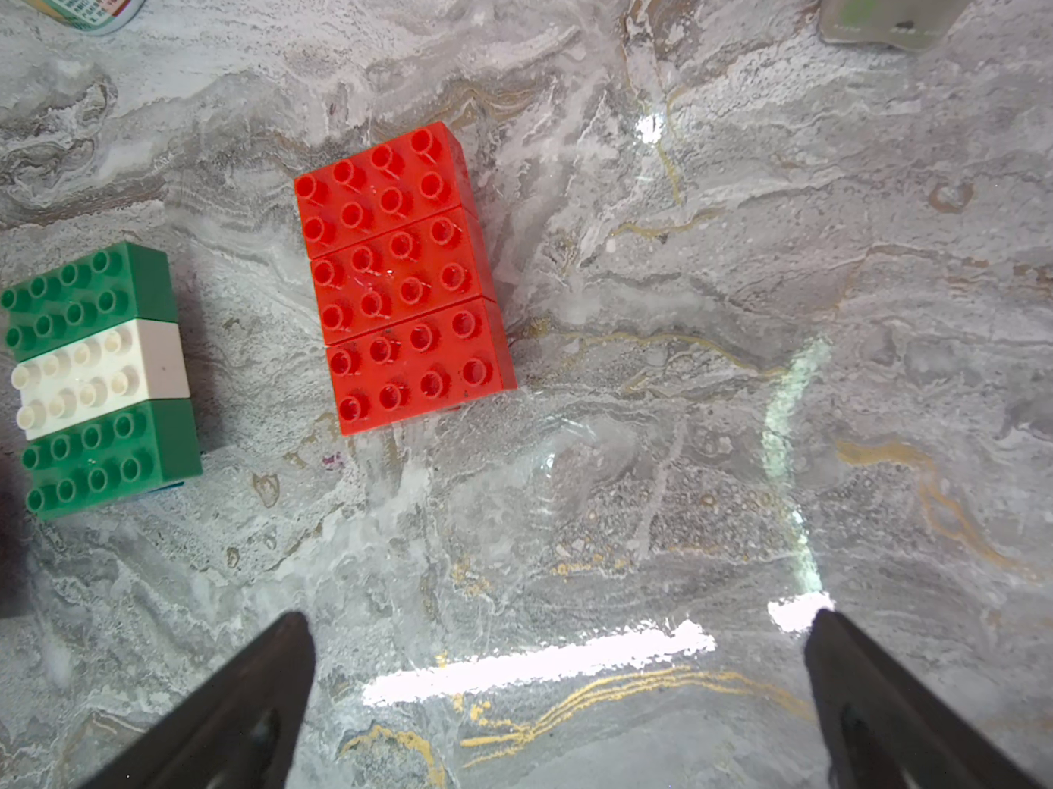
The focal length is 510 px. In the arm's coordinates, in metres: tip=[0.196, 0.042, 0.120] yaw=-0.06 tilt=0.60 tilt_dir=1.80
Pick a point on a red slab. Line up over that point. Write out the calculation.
Red slab: at (405, 277)
Spot straight below the gripper: (611, 520)
Gap right in the image ≈ -0.071 m
Gap up in the image ≈ 0.085 m
Image right, in the arm's axes = (cos(yaw), sin(yaw)) = (cos(-0.06), sin(-0.06)) = (0.998, -0.060)
Image up, in the arm's axes = (-sin(yaw), cos(yaw)) = (0.060, 0.998)
Move = gap right * image right + gap up * image up = -0.071 * (0.998, -0.060) + 0.085 * (0.060, 0.998) = (-0.066, 0.089) m
New position = tip + move = (0.196, 0.042) + (-0.066, 0.089) = (0.130, 0.131) m
Distance to move = sqrt((-0.066)^2 + 0.089^2) = 0.111 m
Already lined up (within 0.02 m)? 0.111 >= 0.02, so no
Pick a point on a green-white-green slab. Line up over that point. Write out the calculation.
Green-white-green slab: at (98, 378)
Spot straight below the gripper: (611, 520)
Gap right in the image ≈ -0.206 m
Gap up in the image ≈ 0.051 m
Image right, in the arm's axes = (cos(yaw), sin(yaw)) = (cos(-0.06), sin(-0.06)) = (0.998, -0.060)
Image up, in the arm's axes = (-sin(yaw), cos(yaw)) = (0.060, 0.998)
Move = gap right * image right + gap up * image up = -0.206 * (0.998, -0.060) + 0.051 * (0.060, 0.998) = (-0.203, 0.063) m
New position = tip + move = (0.196, 0.042) + (-0.203, 0.063) = (-0.007, 0.105) m
Distance to move = sqrt((-0.203)^2 + 0.063^2) = 0.213 m
Already lined up (within 0.02 m)? 0.213 >= 0.02, so no
